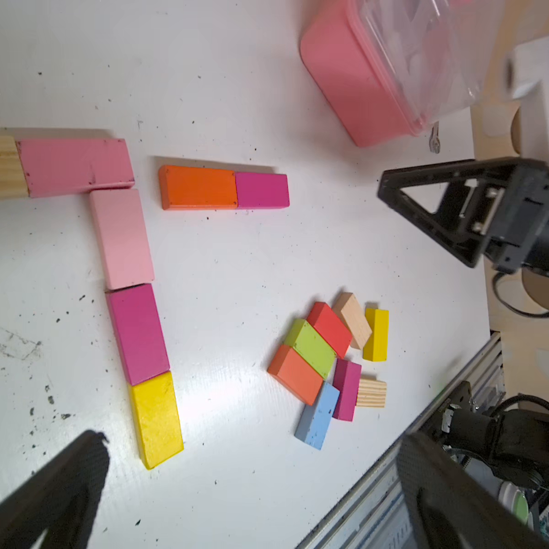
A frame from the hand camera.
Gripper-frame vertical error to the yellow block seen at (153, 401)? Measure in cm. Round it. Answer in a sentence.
The up/down move of the end effector in its own frame that lines it up with the yellow block seen at (153, 401) is 8 cm down.
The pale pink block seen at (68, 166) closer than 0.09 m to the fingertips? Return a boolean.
False
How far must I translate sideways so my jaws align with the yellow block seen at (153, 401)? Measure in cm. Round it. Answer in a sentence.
Laterally, the yellow block seen at (153, 401) lies away from the gripper tips by 7 cm left.
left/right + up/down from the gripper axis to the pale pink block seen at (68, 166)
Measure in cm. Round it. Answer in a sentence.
To center the pale pink block seen at (68, 166) on the tool axis, the gripper moves 11 cm left and 6 cm up.
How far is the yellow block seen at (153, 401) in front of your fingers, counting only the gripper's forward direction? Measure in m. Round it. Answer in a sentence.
Depth-wise, along the approach, the yellow block seen at (153, 401) lies in front of the fingers by 0.09 m.
